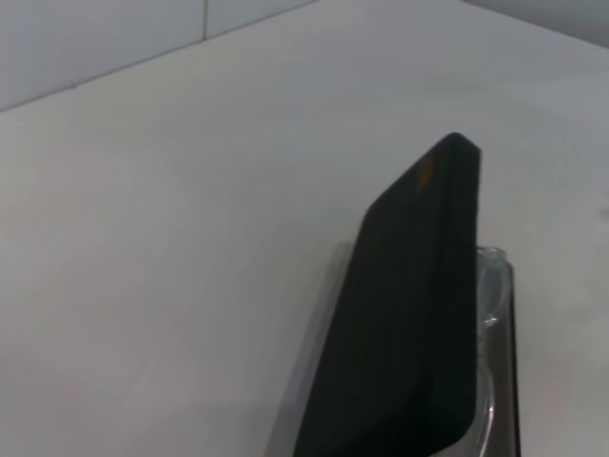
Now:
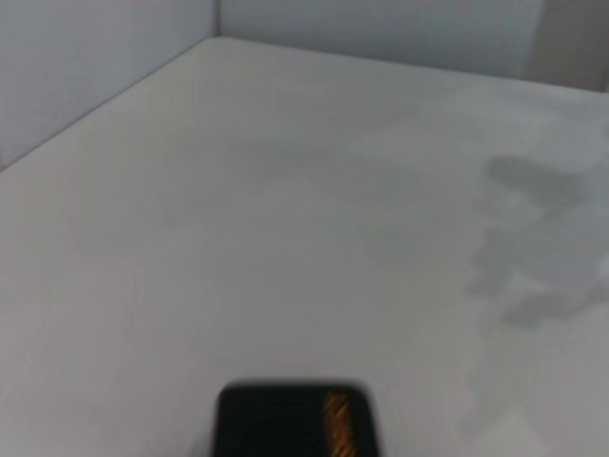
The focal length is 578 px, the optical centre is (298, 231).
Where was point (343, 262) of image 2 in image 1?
[491, 171]
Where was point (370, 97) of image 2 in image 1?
[537, 54]
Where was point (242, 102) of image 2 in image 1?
[414, 33]
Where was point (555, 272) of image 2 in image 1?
out of view
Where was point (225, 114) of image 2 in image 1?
[398, 39]
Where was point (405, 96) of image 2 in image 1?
[572, 61]
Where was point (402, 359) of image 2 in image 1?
[532, 249]
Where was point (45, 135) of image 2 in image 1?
[246, 21]
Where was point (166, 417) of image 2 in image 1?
[329, 233]
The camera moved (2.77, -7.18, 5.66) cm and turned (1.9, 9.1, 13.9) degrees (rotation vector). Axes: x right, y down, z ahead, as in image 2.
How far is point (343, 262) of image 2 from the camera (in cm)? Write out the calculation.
Match in image 1: (491, 171)
Lens distortion: small
Without the rotation = (491, 171) rotated by (-1.9, -9.1, -13.9) degrees = (377, 160)
Shift in y = 160 - 262 = -102 px
Pixels from centre = 160 - 231 = -71 px
Depth = (focal length · move down - pixels from centre · move ahead) / shift = (578 · (-7.18) - (-71) · 5.66) / (-102) = (-4150.04 - (-401.86)) / (-102) = -3748.18 / (-102) = 36.7 cm
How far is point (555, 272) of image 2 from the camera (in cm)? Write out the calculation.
Match in image 1: out of view, so can't triangulate
Depth ≈ 37.5 cm
